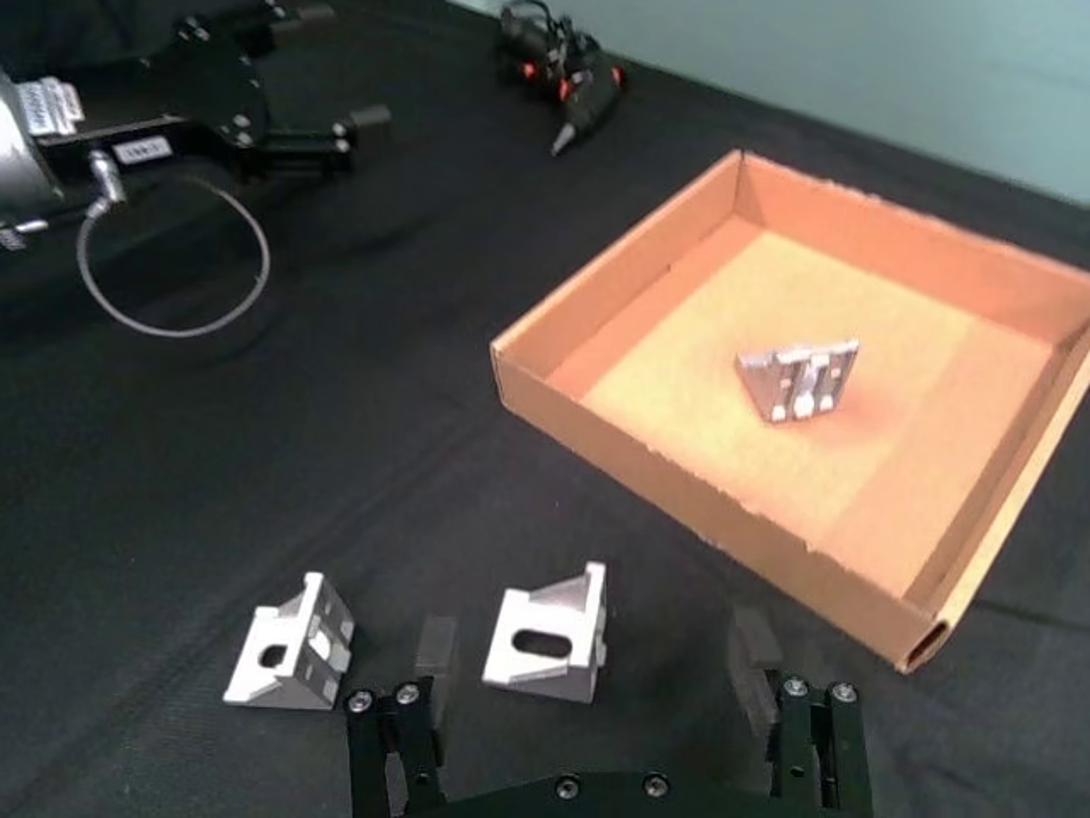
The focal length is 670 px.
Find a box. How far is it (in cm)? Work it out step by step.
Location: (876, 510)
Endpoints: (630, 232), (1028, 495)
Apparent size = sqrt((1028 - 630)**2 + (495 - 232)**2) = 477 px
True size ~ 20.3 cm
Distance = focal length * true size / apparent size = 670 * 20.3 / 477 = 28.5 cm
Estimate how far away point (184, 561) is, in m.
0.280
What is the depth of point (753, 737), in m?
0.224
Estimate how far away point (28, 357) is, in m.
0.365
